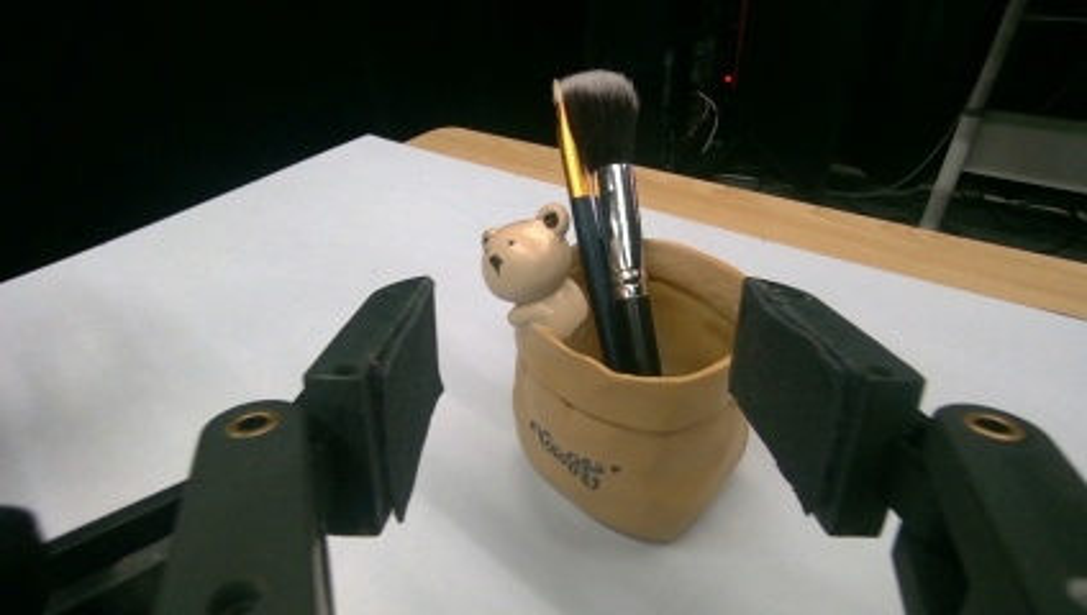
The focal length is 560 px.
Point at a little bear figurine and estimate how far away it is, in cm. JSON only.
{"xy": [526, 247], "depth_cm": 15.7}
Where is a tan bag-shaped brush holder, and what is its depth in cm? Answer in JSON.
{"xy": [631, 439], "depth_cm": 15.6}
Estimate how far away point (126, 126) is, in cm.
95.0
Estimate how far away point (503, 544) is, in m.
0.193
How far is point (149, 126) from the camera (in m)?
0.978
